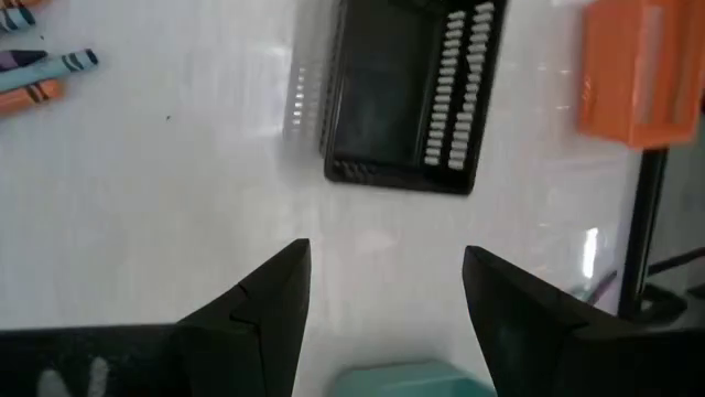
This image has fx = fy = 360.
Query: Along the line the hand is pointing, how far ahead of the fingertips does the orange basket at x=664, y=86 lie?
[1] 172 millimeters
[2] 499 millimeters
[3] 101 millimeters
[4] 293 millimeters
Result: [4] 293 millimeters
Query: How far must you still advance to be level with the teal basket at x=426, y=379?
[1] 263 millimeters
[2] 125 millimeters
Result: [2] 125 millimeters
Query: In the wrist cam view, is the teal basket at x=426, y=379 up or down from where the gripper points, and by how much?
[1] 184 millimeters up
[2] 184 millimeters down
Result: [2] 184 millimeters down
Query: Give the horizontal offset in the image from the fingertips to the orange basket at x=664, y=86.
[1] 314 millimeters to the left
[2] 314 millimeters to the right
Result: [2] 314 millimeters to the right
Query: Operator check: the black basket at x=400, y=88 left or right of TCP?
[1] left
[2] right
Result: [2] right
Query: State the lateral offset of the orange crayon at x=23, y=98 with respect to the gripper tips.
[1] 179 millimeters to the left
[2] 179 millimeters to the right
Result: [1] 179 millimeters to the left
Query: What forward distance along the tool axis separates the fingertips from the orange crayon at x=23, y=98?
[1] 90 millimeters
[2] 139 millimeters
Result: [1] 90 millimeters
Query: Does the TCP fall short of the teal-blue crayon at x=79, y=61 after 54 millimeters along its heading?
[1] No
[2] Yes
Result: [2] Yes
